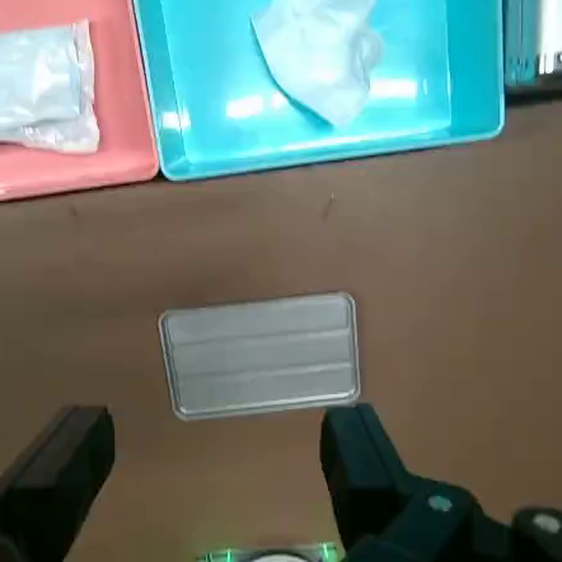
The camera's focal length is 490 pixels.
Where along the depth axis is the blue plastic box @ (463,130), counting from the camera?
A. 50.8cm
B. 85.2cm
A
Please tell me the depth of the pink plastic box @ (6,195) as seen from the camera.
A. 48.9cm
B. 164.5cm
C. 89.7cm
A
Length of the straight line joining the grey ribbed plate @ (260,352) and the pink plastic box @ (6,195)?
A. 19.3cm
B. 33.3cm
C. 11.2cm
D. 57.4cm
B
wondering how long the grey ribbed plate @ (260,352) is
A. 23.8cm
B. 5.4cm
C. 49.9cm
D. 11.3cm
A
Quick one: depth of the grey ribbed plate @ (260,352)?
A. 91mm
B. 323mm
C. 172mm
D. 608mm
D
